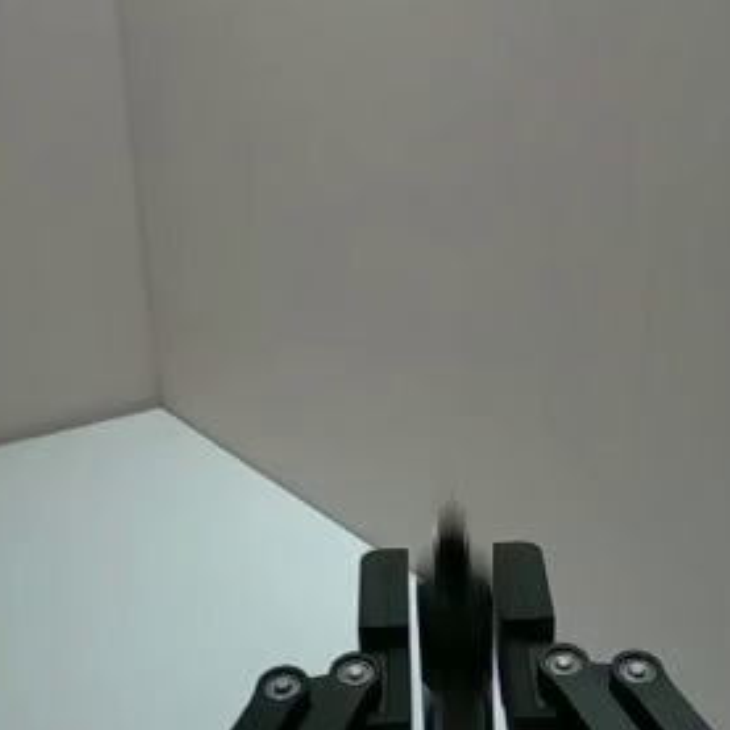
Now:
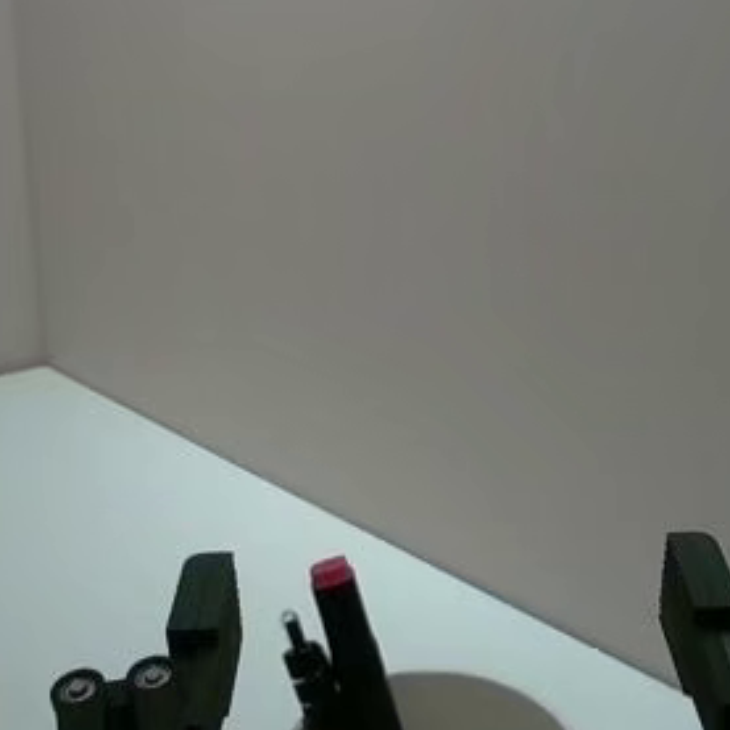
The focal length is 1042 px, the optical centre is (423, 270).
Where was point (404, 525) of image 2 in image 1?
hidden
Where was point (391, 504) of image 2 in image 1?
hidden
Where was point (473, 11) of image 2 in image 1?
[575, 6]
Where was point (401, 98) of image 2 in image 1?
[499, 114]
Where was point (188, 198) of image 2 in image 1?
[284, 232]
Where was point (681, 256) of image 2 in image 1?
out of view
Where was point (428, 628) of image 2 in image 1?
hidden
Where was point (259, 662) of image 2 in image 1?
out of view
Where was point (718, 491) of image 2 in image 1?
out of view
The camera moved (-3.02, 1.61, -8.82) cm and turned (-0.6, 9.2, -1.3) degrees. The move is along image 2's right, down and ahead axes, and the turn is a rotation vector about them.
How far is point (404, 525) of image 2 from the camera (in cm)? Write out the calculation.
In image 1: hidden, so can't triangulate
Estimated depth ≈ 66.0 cm
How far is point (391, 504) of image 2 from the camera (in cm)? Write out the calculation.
In image 1: hidden, so can't triangulate
Estimated depth ≈ 66.7 cm
